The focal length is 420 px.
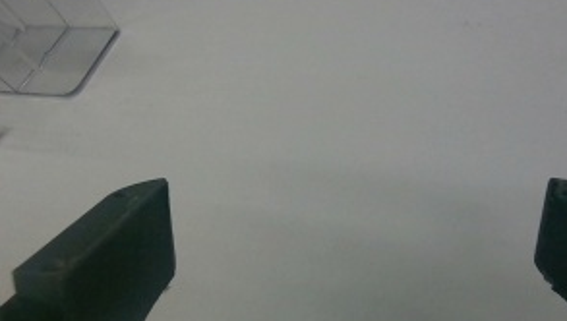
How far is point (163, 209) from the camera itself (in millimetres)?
93

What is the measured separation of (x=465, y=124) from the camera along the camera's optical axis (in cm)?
16.9

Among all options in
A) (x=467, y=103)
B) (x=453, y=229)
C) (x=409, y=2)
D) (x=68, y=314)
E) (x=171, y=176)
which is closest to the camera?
(x=68, y=314)

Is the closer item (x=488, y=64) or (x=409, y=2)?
(x=488, y=64)

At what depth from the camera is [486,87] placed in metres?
0.177

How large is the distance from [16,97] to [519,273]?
0.920 ft

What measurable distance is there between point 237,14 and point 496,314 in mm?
207

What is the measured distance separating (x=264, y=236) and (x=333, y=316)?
0.042 metres

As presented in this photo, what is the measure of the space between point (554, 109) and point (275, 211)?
0.395 ft

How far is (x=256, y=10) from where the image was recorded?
250 millimetres

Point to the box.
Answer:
[10, 28]

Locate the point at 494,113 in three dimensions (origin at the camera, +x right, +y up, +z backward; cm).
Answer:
(8.8, 2.0, -16.9)

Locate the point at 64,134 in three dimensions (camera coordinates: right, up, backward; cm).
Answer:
(-11.5, 1.4, -23.2)

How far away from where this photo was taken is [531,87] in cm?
17.1

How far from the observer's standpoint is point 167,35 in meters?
0.259

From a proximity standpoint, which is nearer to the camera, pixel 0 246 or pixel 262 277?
pixel 262 277

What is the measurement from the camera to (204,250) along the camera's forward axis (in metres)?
0.169

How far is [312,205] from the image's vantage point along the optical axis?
16.7 centimetres
